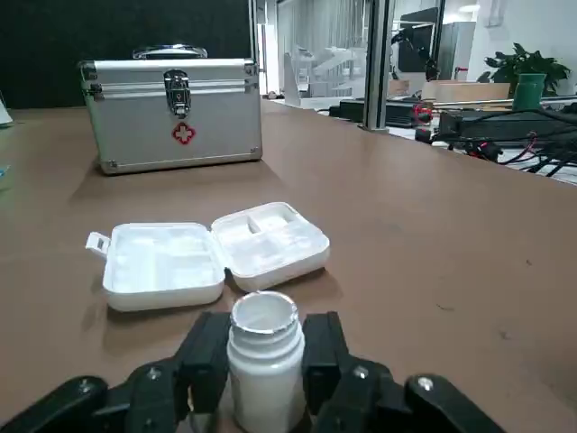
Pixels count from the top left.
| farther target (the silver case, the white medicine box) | silver case |
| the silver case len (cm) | 24.0 |
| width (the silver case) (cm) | 15.1 |
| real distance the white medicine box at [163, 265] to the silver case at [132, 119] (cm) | 33.1 |
